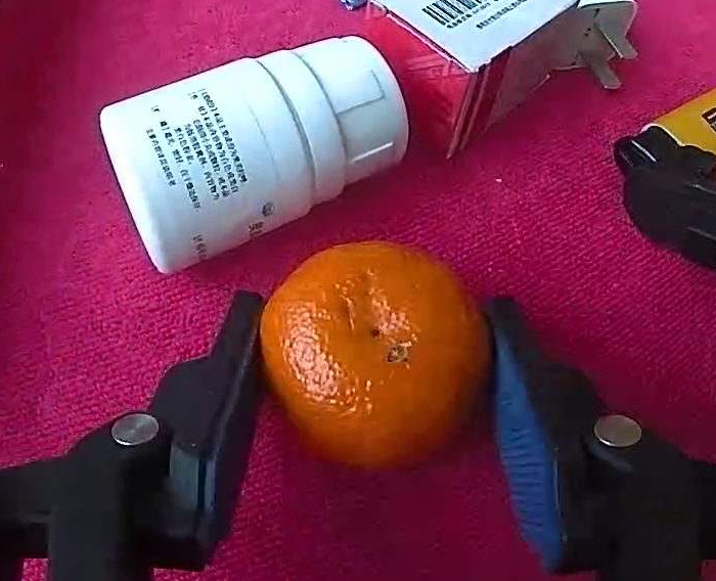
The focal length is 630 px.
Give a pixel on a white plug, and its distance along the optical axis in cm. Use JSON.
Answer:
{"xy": [589, 11], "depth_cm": 15.1}

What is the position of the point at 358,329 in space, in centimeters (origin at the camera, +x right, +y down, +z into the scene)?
(0.0, 0.6, 10.0)

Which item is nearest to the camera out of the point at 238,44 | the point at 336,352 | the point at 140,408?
the point at 336,352

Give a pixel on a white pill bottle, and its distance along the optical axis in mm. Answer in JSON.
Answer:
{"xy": [252, 149], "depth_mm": 113}

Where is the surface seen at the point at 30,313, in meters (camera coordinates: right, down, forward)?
(-0.071, 0.008, 0.125)

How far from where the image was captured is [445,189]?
15.1cm

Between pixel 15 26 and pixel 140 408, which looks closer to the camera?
pixel 140 408

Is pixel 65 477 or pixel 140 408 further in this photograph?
pixel 140 408

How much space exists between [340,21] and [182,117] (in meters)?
0.084

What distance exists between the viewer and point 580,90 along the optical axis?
17.0 cm

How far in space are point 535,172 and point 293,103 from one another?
71 millimetres

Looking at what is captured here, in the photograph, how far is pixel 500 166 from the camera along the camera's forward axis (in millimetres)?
155

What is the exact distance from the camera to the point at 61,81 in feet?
0.502

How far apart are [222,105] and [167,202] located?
0.021m

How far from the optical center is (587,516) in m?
0.071

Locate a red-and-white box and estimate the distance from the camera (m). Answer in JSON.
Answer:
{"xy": [476, 41], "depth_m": 0.130}

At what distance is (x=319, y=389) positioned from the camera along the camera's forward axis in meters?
0.099

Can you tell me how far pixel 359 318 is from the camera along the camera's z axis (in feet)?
0.331

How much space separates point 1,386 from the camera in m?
0.117

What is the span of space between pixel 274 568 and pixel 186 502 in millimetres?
44
